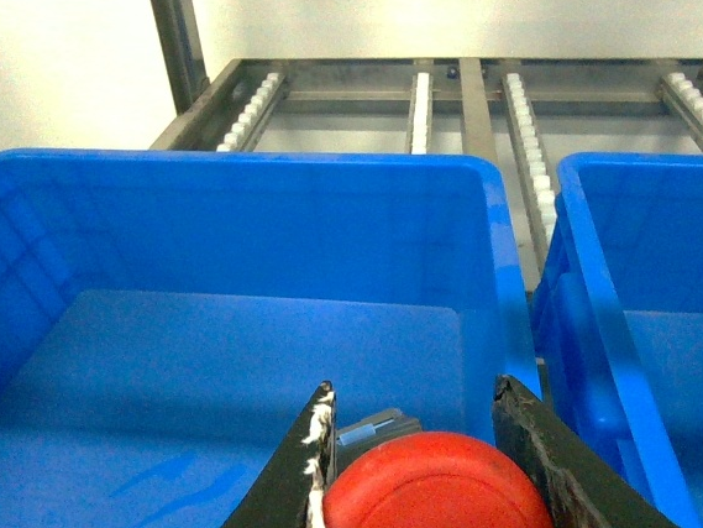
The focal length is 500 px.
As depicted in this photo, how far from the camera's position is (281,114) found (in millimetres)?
1000

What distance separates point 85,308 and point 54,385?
0.086m

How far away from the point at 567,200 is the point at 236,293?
1.042 ft

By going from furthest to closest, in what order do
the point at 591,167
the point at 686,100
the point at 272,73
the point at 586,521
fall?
the point at 272,73 > the point at 686,100 > the point at 591,167 > the point at 586,521

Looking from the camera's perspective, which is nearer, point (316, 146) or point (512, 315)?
point (512, 315)

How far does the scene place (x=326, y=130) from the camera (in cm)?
103.9

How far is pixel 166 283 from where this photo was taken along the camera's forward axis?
1.656ft

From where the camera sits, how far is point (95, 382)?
0.444 m

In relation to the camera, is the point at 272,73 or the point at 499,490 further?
the point at 272,73

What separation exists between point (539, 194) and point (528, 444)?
63.5 centimetres

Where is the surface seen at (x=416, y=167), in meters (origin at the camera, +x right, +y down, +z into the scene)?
(0.050, -0.072, 0.378)

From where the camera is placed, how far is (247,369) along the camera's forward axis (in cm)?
44.2

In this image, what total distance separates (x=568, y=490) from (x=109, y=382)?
1.487ft

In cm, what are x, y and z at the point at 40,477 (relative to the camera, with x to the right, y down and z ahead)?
(-23.6, 16.3, 38.4)

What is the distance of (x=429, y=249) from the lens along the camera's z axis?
424 mm

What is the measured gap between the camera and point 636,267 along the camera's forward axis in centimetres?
41.7

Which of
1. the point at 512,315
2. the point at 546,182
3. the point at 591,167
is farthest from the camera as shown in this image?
the point at 546,182

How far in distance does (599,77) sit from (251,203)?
0.805m

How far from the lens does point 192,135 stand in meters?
0.807

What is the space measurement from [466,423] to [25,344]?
15.59 inches

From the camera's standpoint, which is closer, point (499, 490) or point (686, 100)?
point (499, 490)

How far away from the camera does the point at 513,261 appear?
297 millimetres

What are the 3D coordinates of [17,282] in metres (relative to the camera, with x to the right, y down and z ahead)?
(-0.293, 0.017, 0.453)
